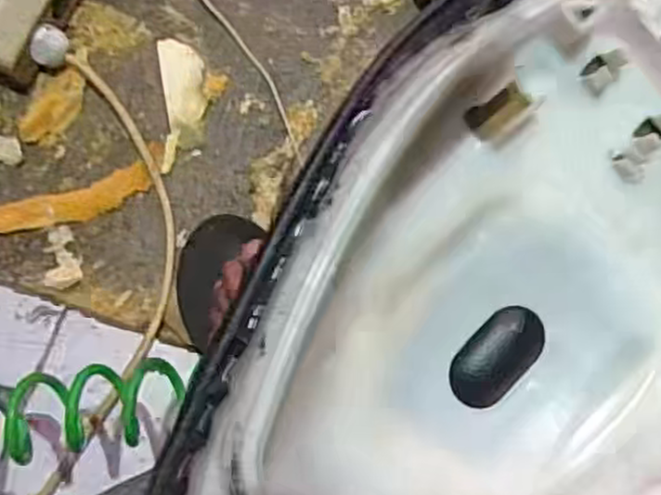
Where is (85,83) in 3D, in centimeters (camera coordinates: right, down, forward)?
(-22.5, -15.0, 71.2)

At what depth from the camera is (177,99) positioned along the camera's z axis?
0.715m

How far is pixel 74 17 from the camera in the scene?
2.385 ft

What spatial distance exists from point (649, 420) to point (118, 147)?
51.8 centimetres

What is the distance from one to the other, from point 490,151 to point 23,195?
0.478 metres

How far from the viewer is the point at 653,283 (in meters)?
0.422

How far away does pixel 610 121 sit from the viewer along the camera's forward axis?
1.376ft

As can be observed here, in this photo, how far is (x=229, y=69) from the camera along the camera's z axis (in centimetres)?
72.0

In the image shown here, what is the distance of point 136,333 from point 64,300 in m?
0.072

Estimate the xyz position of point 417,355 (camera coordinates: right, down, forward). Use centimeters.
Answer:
(5.0, 6.1, 40.8)

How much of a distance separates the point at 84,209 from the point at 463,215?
1.379 ft

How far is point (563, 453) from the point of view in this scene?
1.362ft

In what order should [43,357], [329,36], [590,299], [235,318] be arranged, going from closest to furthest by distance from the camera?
[235,318]
[590,299]
[43,357]
[329,36]

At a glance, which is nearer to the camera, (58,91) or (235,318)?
(235,318)

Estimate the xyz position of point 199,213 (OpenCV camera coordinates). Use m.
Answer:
(-0.122, -0.030, 0.705)

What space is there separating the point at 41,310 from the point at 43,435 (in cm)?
11.1

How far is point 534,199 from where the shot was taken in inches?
16.52

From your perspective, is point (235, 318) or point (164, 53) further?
point (164, 53)

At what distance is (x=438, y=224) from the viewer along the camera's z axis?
0.408 meters

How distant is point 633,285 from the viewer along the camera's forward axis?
0.423 meters

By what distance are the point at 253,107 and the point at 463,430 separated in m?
0.416

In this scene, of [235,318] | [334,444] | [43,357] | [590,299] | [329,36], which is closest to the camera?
[235,318]

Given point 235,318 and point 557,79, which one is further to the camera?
point 557,79
